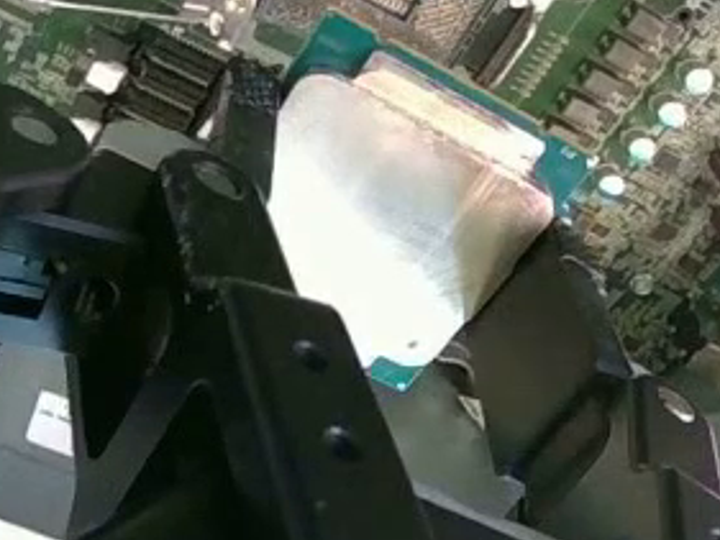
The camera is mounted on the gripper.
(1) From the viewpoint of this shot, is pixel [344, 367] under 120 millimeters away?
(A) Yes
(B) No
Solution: (A)
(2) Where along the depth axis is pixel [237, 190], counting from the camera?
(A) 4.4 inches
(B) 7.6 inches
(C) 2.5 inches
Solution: (A)
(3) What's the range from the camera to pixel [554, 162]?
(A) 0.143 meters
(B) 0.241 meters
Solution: (A)
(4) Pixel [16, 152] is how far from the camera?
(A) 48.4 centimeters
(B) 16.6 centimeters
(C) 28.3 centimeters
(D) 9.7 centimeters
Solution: (D)
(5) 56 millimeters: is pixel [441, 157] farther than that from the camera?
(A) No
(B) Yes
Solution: (B)
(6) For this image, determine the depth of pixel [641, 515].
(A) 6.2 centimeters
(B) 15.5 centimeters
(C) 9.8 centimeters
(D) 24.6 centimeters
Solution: (C)
